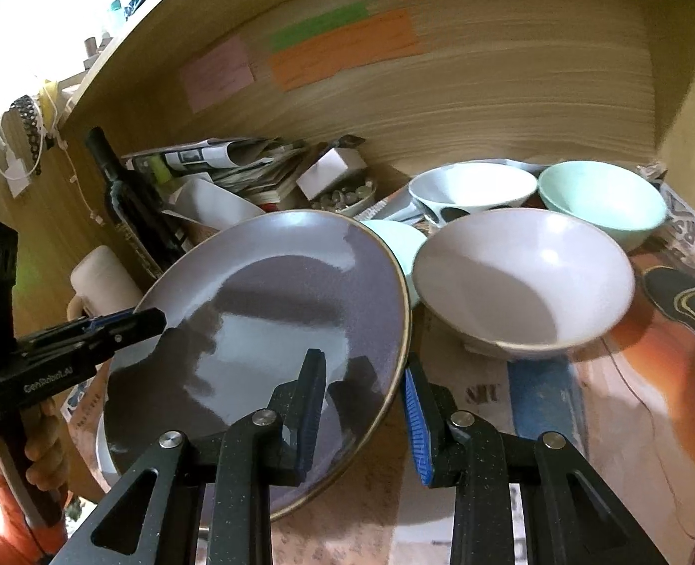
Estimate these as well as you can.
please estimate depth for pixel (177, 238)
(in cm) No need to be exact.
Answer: 35
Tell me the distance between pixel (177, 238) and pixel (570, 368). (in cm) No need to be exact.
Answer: 43
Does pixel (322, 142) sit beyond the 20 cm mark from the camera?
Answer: Yes
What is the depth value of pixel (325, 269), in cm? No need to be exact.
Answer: 17
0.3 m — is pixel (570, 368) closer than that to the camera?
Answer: Yes
